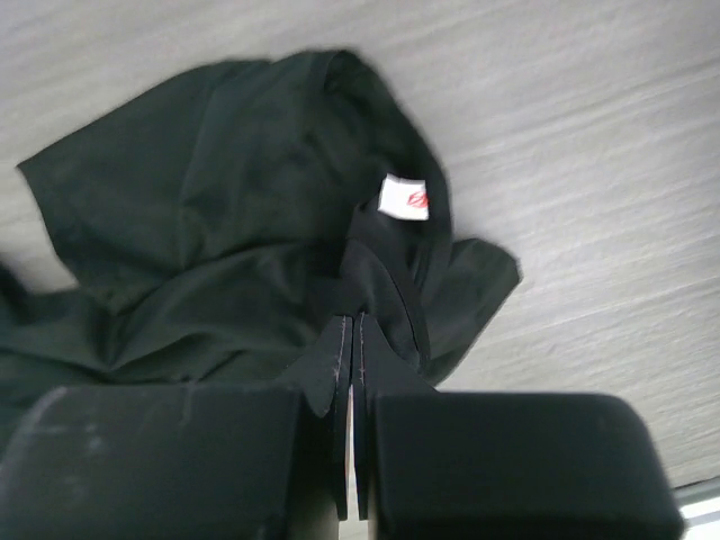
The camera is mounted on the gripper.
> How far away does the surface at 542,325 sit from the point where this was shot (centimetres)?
31.9 cm
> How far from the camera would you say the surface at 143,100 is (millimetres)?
302 mm
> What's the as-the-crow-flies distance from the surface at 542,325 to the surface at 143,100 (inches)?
12.8 in
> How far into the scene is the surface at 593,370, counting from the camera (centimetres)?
32.3 cm
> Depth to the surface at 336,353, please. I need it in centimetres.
10.3 cm
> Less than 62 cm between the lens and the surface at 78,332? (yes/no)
yes
